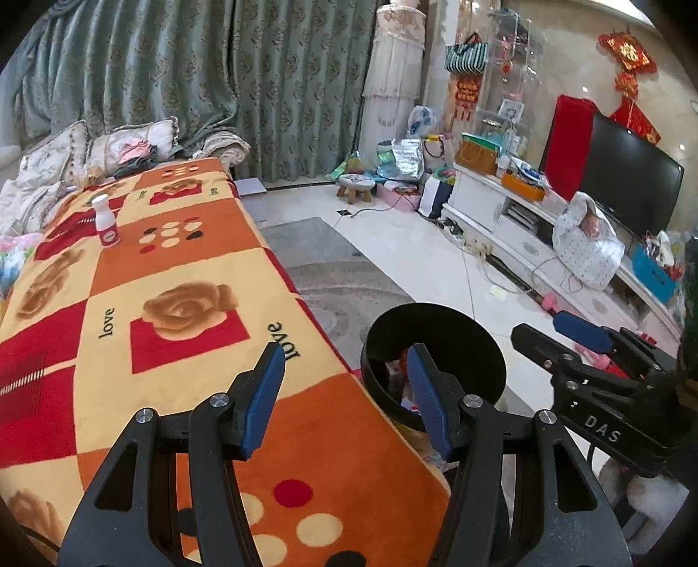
### Could you estimate how far the white TV cabinet at pixel (x=524, y=235) is from the camera? Round it.
1.3 metres

### How far from the bin at pixel (x=458, y=331) is the white TV cabinet at pixel (x=524, y=235)? Round it.
1.3 metres

### ok so the bin at pixel (x=458, y=331) and the small stool at pixel (x=357, y=185), which one is further away from the camera in this shot
The small stool

### For this image, determine the depth of the spot at pixel (x=478, y=176). Round it.
1.4 metres

### From this vantage point, how far off is the spot at pixel (x=524, y=244)? Round it.
1.3 metres

### Work out which of the spot at pixel (x=307, y=180) and the spot at pixel (x=322, y=229) is closer to the camera.
The spot at pixel (x=322, y=229)

### What's the distance to the spot at pixel (x=452, y=196) from the camera position? Round it.
1.7 metres

